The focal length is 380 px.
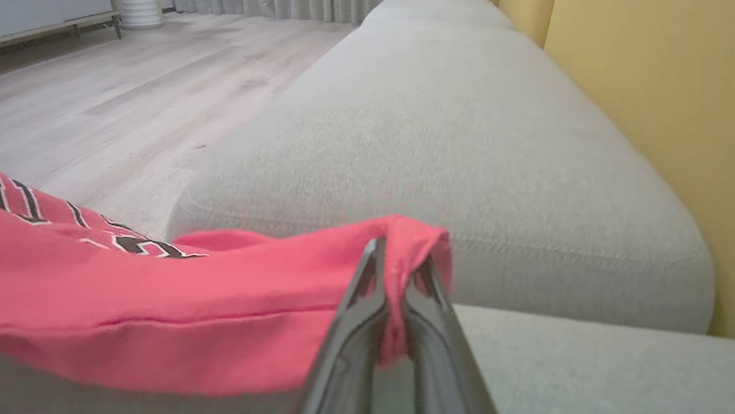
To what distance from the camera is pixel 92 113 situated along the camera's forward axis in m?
1.45

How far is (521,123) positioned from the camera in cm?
46.9

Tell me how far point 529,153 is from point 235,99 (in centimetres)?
142.4

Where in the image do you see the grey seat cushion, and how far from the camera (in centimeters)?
(453, 141), 42.2 centimeters

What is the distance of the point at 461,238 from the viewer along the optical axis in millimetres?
332

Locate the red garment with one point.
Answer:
[126, 295]

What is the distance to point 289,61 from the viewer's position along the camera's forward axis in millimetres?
2131

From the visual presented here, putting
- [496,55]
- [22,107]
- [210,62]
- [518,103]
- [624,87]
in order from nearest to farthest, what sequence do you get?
[518,103] → [624,87] → [496,55] → [22,107] → [210,62]

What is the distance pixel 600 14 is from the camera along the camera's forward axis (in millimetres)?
747

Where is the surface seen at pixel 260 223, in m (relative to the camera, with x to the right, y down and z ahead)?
(-0.097, 0.015, 0.357)

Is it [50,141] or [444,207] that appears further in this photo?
[50,141]

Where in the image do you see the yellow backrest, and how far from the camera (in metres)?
[709, 102], 0.398 metres

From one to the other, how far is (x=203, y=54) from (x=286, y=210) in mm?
2177

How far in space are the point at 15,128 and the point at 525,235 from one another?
169.6 centimetres

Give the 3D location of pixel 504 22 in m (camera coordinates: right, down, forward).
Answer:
(0.470, -0.633, 1.298)

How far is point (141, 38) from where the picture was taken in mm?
2506

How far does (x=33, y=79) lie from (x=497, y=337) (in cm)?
230.7

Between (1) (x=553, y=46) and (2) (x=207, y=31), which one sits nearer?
(1) (x=553, y=46)

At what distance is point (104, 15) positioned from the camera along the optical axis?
235.8cm

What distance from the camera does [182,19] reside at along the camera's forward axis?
3145mm
